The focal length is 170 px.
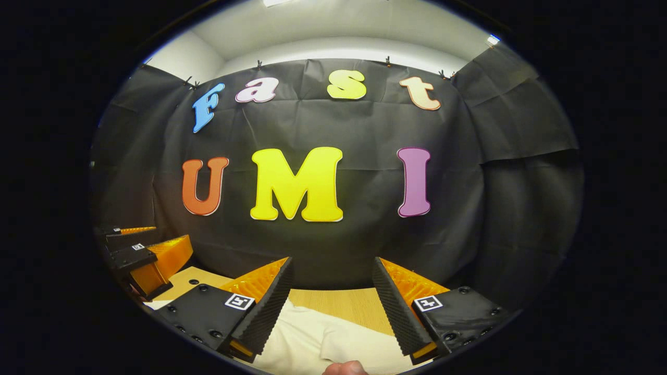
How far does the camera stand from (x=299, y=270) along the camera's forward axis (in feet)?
1.959

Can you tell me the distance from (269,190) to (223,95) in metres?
0.691

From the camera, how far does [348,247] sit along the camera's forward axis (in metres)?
0.605

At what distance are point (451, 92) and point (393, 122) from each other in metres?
0.586

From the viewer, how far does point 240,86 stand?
624 mm

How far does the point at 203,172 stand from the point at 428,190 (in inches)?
39.34

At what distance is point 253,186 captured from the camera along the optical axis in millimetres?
606

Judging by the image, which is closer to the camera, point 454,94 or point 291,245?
point 291,245

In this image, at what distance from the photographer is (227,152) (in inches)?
23.59

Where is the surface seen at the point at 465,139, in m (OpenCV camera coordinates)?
(0.692, -0.315, 0.645)

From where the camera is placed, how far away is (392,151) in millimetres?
638

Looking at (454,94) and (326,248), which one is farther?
(454,94)

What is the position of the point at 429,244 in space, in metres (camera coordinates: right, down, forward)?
(0.409, 0.260, 0.612)

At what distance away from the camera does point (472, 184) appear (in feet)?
2.056

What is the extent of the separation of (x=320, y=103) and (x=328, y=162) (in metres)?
0.336

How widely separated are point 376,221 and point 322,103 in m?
0.619

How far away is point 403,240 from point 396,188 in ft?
0.800

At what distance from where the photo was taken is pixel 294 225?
1.976ft

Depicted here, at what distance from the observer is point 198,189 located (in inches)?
23.24

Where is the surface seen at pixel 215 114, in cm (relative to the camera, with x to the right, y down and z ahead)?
(-60.4, -44.2, 60.2)

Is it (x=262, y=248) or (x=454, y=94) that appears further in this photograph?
(x=454, y=94)
